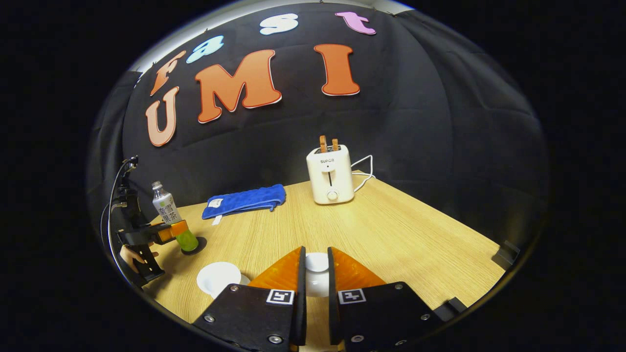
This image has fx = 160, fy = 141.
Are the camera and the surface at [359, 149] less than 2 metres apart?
Yes.
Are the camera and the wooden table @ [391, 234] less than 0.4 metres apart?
Yes.
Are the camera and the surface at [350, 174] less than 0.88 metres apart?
Yes.
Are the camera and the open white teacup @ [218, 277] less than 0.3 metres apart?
Yes.
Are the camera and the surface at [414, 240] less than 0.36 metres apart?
Yes.
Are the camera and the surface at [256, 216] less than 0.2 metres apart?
No.
